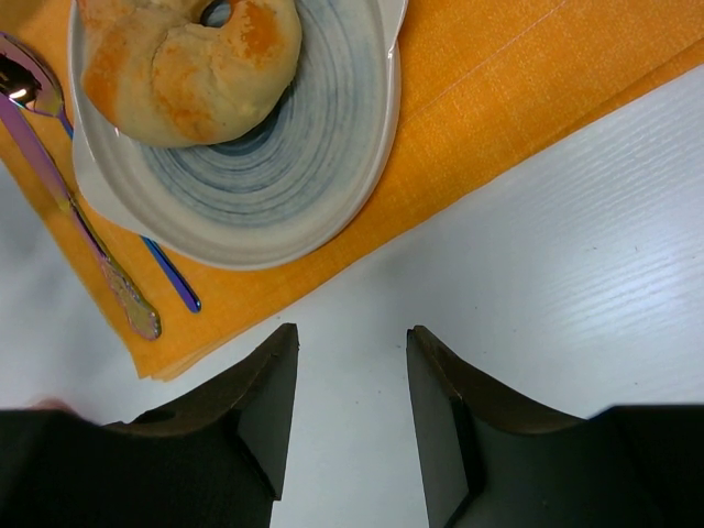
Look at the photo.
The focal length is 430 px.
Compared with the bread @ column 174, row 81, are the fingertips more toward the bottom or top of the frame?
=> The fingertips are closer to the bottom edge than the bread @ column 174, row 81.
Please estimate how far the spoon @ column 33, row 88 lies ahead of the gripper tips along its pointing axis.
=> 7 inches from the fingertips.
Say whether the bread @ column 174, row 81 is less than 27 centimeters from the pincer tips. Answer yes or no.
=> yes
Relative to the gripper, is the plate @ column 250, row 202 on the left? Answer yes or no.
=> yes
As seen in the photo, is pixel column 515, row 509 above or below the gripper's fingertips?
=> Pixel column 515, row 509 appears below the gripper's fingertips in the photo.
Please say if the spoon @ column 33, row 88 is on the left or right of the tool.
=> Easy: left.
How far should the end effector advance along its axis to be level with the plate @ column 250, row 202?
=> Still 4 inches.
